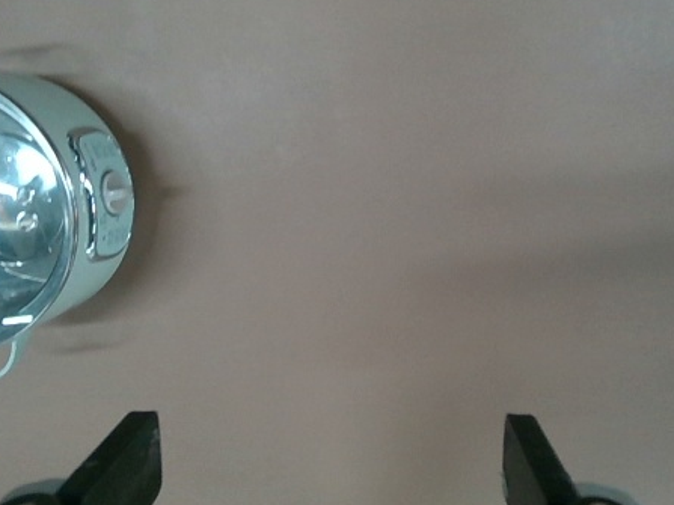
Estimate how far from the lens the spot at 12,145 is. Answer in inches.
22.0 inches.
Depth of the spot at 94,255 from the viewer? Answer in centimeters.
53.4 centimeters.
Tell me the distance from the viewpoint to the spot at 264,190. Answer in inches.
24.2 inches.
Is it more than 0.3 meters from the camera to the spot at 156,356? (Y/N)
Y.
